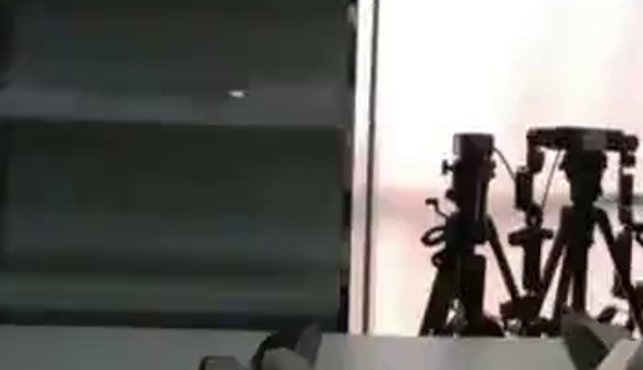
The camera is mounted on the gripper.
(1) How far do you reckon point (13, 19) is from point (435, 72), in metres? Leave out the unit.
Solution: 1.06
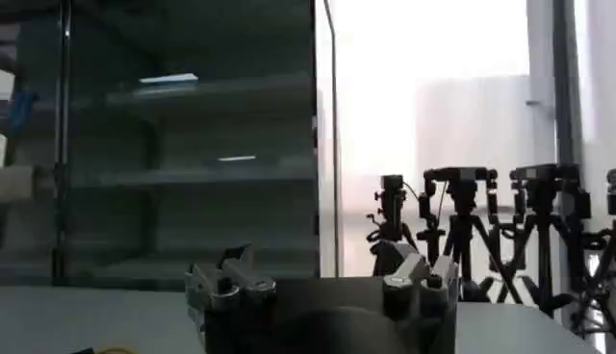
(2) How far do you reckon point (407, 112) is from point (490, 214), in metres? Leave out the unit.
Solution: 0.63
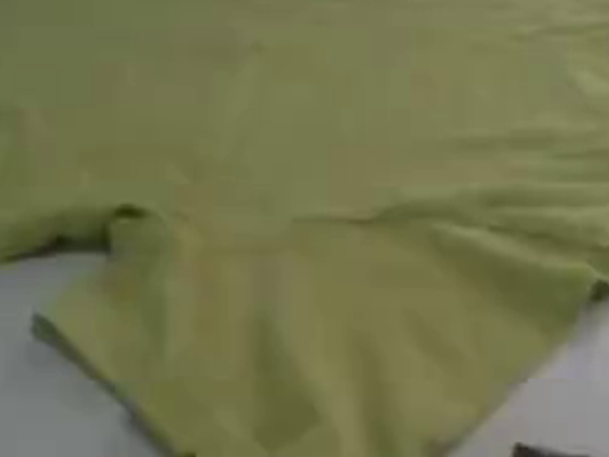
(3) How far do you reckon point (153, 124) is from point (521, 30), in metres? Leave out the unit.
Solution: 0.20
